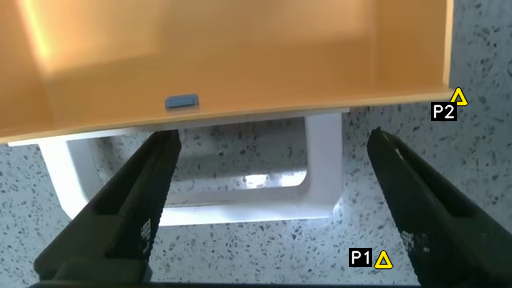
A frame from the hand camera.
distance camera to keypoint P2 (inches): 5.5
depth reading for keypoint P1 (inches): 6.7
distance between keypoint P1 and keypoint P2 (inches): 4.3
